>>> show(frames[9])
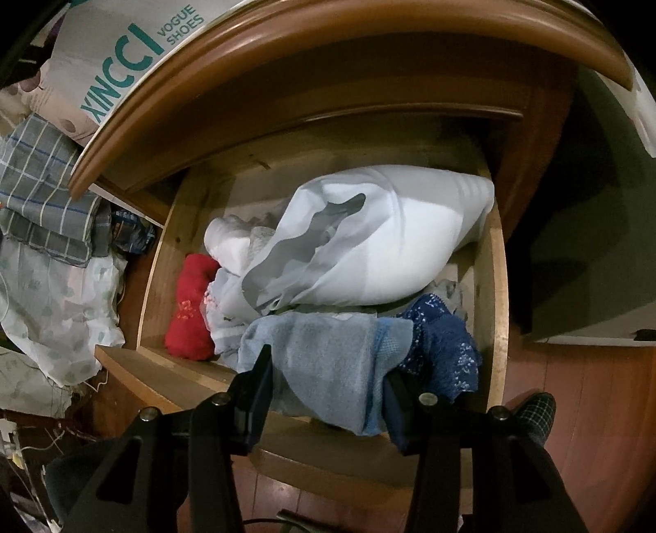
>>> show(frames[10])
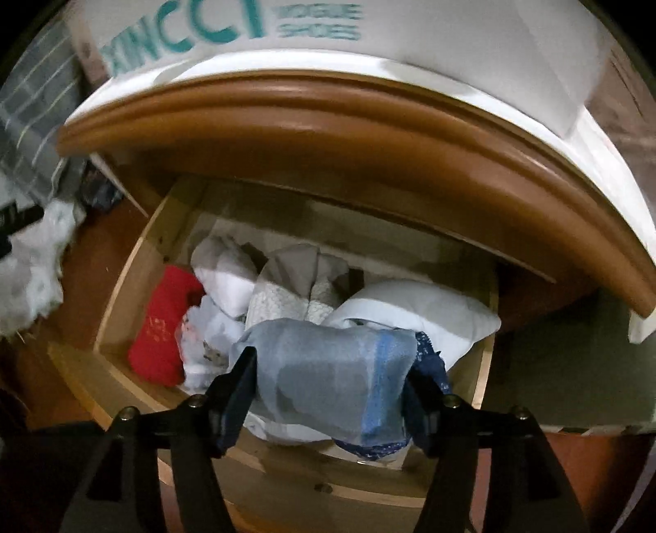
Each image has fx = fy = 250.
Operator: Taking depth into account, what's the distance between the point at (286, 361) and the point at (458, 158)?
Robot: approx. 4.0 inches
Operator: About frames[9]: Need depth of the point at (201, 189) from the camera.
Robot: approx. 13.0 inches
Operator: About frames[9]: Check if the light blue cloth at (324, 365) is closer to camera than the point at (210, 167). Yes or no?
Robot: yes
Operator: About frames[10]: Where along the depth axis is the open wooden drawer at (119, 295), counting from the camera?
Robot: approx. 8.0 inches
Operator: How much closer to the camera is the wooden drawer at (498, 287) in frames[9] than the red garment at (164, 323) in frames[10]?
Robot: 3.3 inches
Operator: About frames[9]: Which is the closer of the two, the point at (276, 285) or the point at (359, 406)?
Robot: the point at (359, 406)
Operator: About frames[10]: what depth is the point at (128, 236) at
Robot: approx. 24.9 inches
